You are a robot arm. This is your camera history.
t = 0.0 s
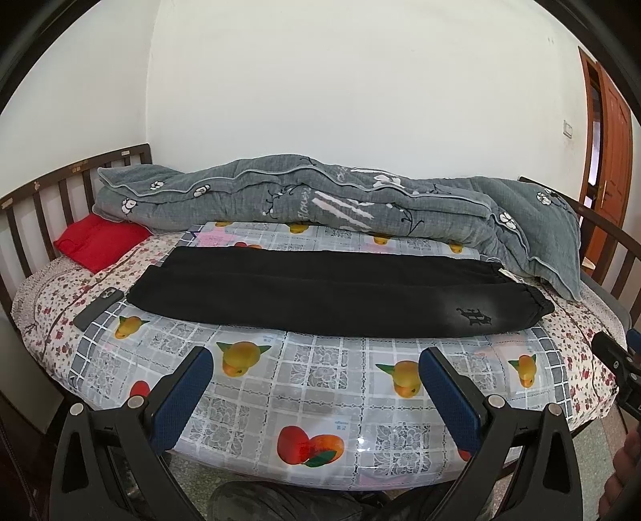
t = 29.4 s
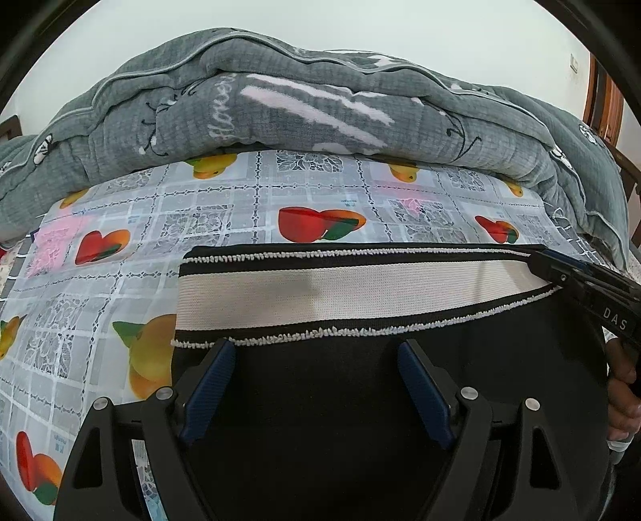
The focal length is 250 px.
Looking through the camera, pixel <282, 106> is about 22.1 cm away.
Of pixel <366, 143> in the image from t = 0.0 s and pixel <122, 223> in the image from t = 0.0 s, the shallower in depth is pixel <122, 223> in the image from t = 0.0 s.
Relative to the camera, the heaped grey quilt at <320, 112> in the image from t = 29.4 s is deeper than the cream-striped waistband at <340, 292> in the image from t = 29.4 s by 10.8 cm.
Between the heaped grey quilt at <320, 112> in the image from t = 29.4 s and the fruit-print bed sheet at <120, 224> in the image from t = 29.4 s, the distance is 25.8 cm.
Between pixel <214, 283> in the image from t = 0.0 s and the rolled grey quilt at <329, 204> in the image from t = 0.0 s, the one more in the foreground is pixel <214, 283> in the image from t = 0.0 s.
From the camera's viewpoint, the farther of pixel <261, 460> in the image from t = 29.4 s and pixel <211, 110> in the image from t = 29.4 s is pixel <211, 110> in the image from t = 29.4 s.
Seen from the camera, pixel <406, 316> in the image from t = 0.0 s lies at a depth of 40.0 cm.
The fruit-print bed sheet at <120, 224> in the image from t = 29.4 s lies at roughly 21.0 cm from the camera.
